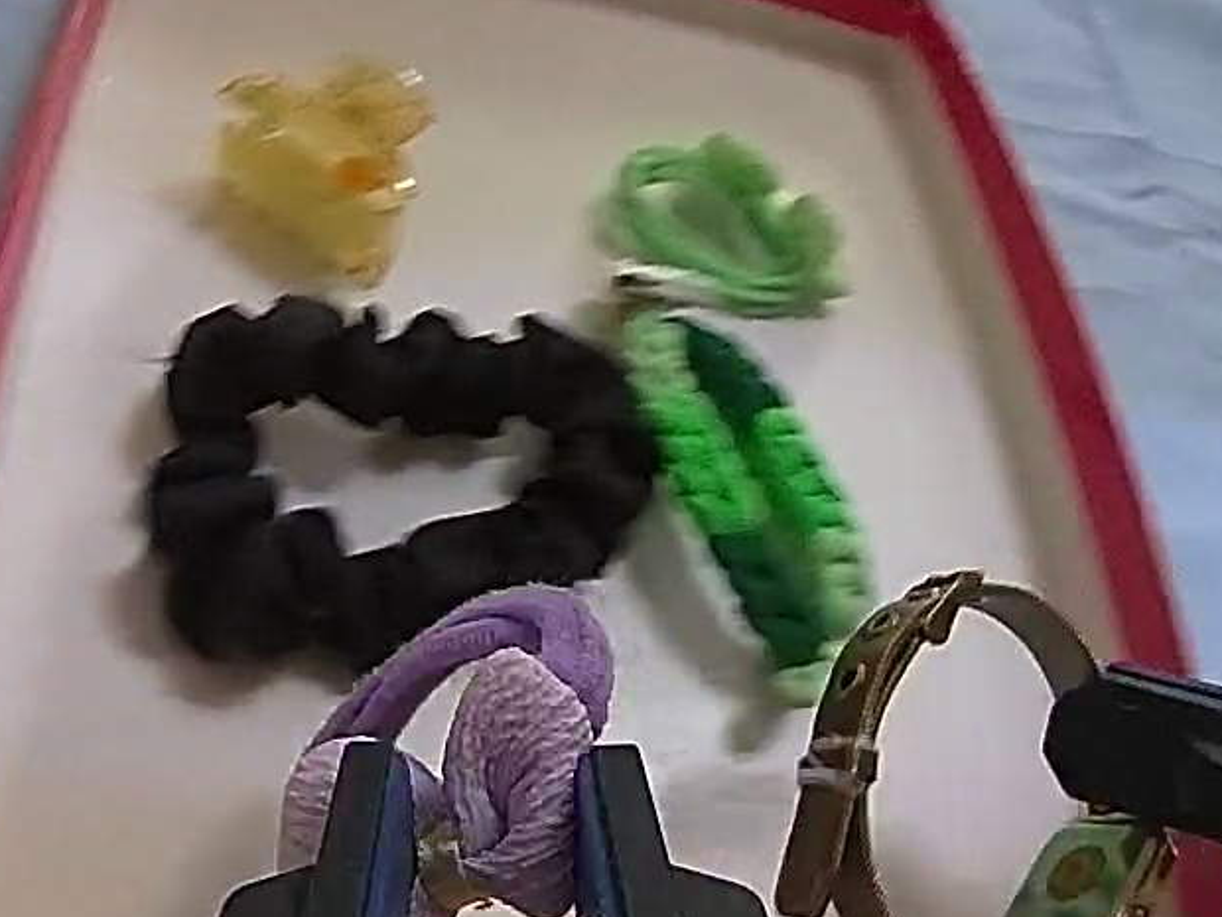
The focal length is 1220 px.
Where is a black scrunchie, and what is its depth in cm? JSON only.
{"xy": [263, 576], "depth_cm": 17.0}
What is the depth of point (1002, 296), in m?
0.262
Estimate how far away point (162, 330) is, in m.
0.211
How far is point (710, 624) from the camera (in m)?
0.207
